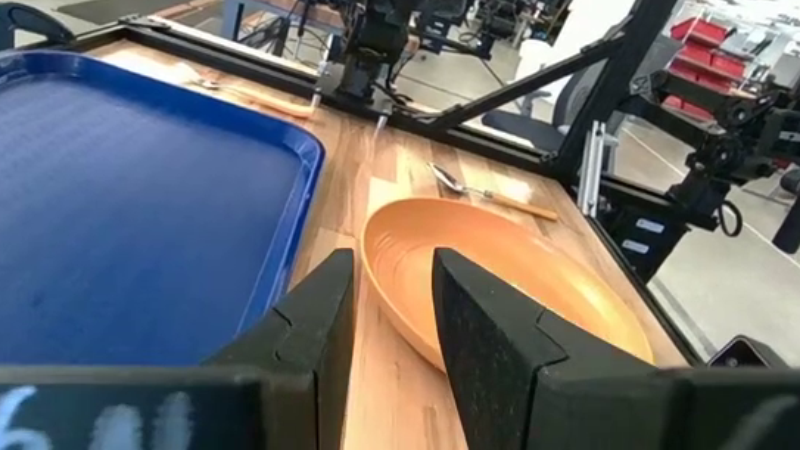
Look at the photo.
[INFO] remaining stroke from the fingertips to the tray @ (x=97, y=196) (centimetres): 26.1
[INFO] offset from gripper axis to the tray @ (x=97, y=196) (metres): left by 0.220, down by 0.081
